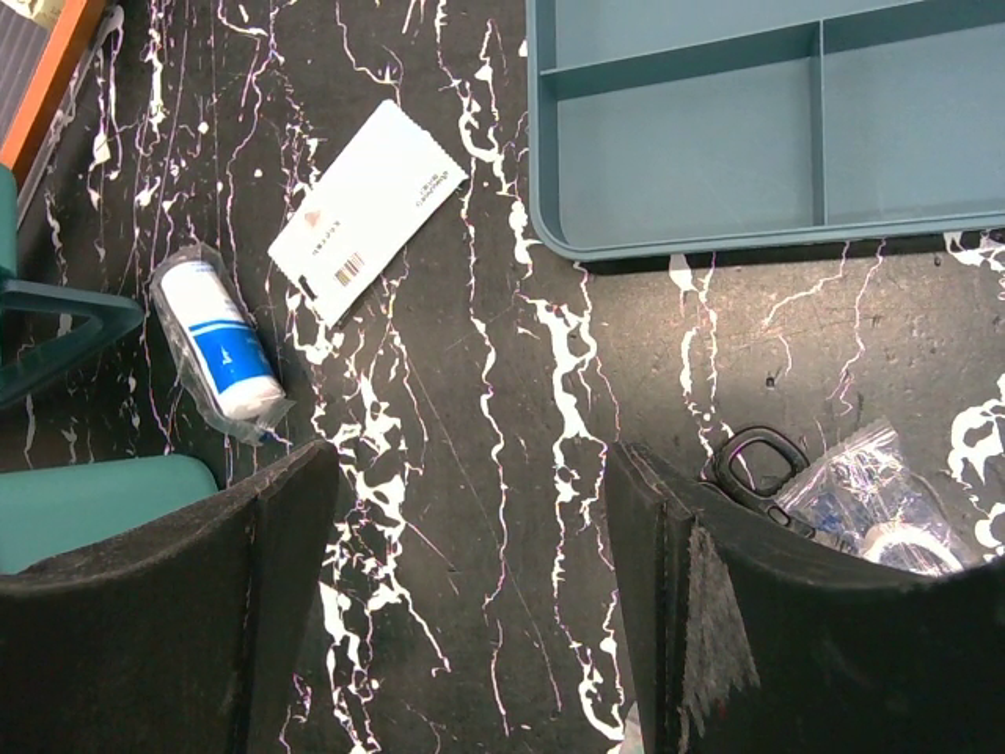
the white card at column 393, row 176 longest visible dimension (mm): 101
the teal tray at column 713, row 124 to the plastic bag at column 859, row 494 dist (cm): 15.3
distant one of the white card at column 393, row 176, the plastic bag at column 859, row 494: white card
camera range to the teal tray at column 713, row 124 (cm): 24.9
